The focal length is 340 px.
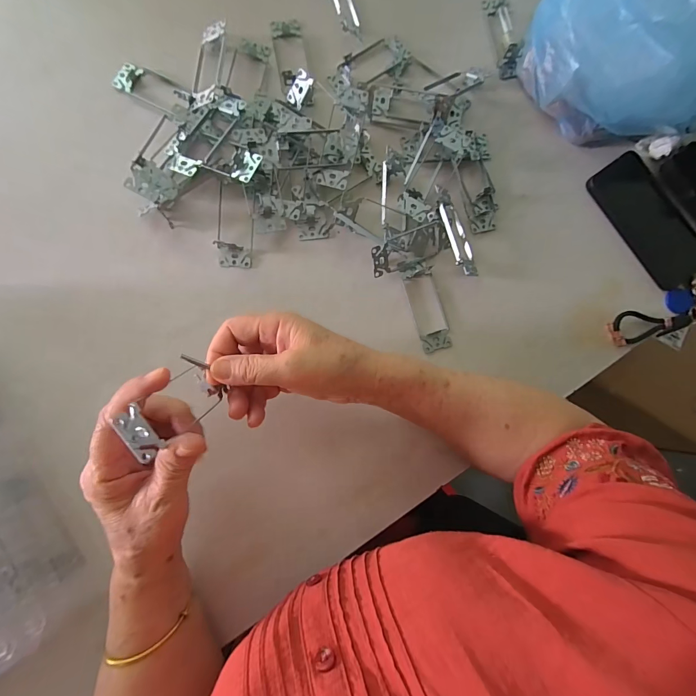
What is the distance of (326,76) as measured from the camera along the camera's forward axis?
16.14 inches

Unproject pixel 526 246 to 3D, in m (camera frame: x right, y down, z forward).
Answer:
(0.212, -0.119, 0.405)

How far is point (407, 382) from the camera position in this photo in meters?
0.287

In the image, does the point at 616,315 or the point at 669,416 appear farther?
the point at 669,416

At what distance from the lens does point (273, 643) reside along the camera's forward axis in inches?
8.95

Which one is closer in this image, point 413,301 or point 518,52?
point 413,301

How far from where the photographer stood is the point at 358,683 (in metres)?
0.194

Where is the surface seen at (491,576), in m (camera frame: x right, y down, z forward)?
(0.093, 0.147, 0.212)

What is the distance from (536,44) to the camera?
0.397 m

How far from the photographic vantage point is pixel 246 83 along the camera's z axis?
1.302 feet

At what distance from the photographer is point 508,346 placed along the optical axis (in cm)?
38.9

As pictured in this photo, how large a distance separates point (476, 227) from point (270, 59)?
0.989 feet

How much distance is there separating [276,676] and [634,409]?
40.73 inches

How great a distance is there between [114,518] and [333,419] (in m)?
0.200

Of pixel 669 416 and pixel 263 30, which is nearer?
pixel 263 30

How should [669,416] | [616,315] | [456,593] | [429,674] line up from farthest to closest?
[669,416], [616,315], [456,593], [429,674]

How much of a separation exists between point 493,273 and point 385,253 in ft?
0.445

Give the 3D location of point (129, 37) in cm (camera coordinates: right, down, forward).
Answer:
(-23.7, -33.7, 39.6)

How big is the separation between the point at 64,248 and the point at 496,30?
22.02 inches

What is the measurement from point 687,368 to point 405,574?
93.7cm

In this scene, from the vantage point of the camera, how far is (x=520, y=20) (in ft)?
1.406

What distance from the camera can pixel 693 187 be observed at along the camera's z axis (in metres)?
0.415

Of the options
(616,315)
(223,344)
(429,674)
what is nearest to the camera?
(429,674)
